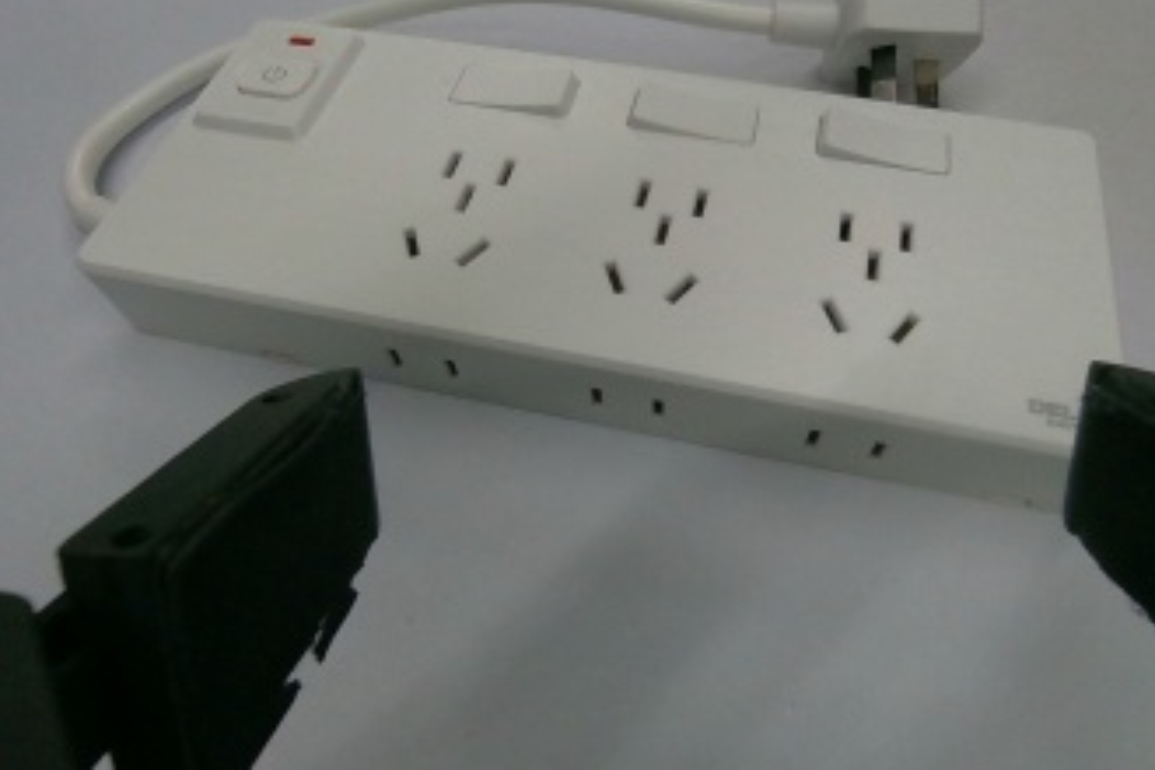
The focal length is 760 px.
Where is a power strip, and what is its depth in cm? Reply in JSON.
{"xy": [771, 271], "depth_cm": 15.6}
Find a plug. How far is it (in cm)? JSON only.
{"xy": [901, 29], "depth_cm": 18.9}
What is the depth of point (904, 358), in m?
0.145
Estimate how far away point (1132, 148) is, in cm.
20.8
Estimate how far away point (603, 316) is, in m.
0.151
